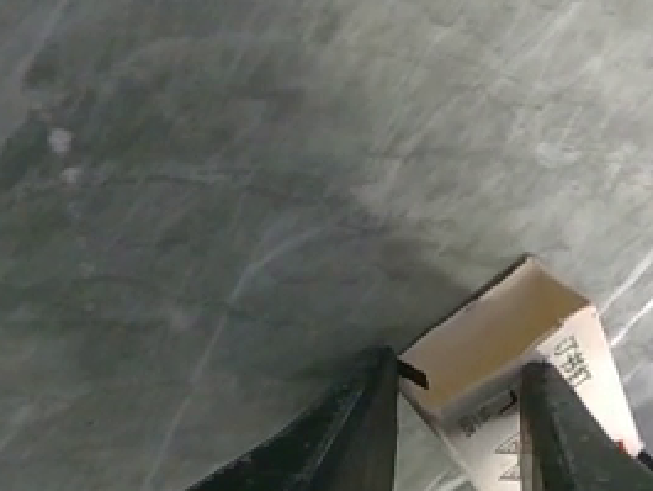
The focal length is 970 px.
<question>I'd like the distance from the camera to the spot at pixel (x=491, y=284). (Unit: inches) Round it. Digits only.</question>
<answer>6</answer>
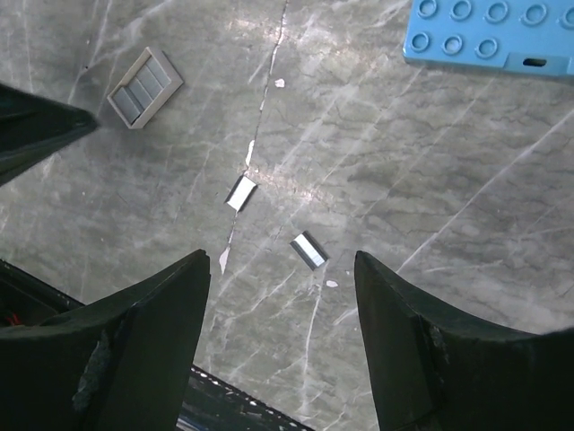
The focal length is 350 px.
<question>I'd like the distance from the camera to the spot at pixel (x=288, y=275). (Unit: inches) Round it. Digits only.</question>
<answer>10</answer>
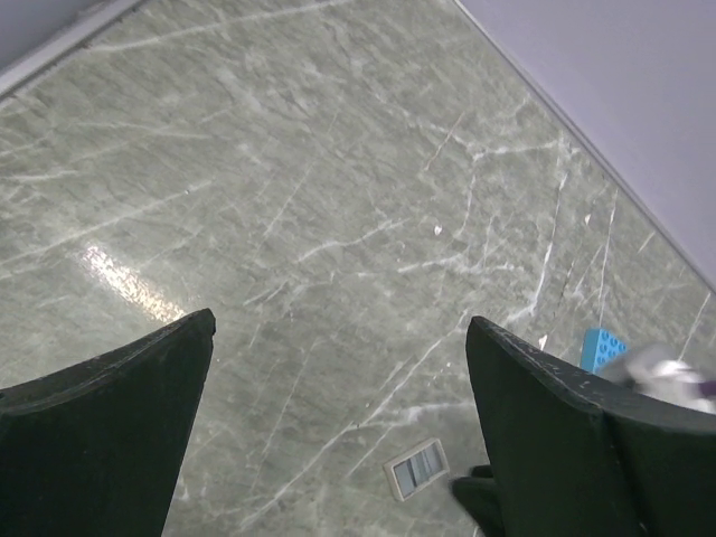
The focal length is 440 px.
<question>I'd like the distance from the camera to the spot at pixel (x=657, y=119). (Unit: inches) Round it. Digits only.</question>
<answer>22</answer>
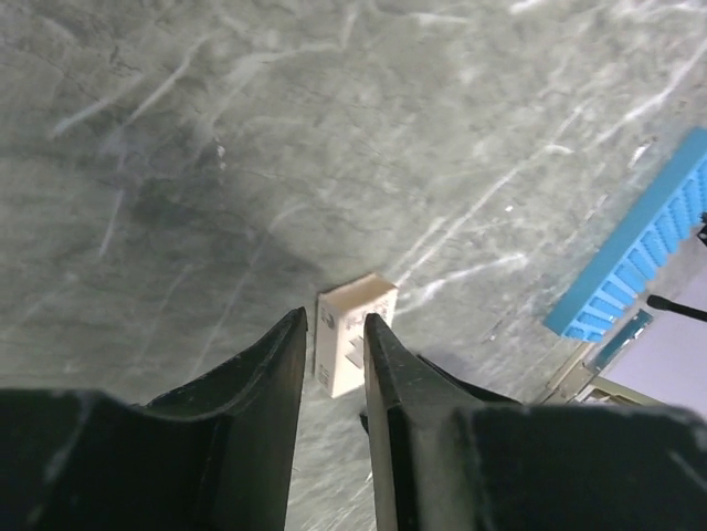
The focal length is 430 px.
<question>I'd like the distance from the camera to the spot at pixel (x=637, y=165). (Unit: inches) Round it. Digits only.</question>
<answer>12</answer>
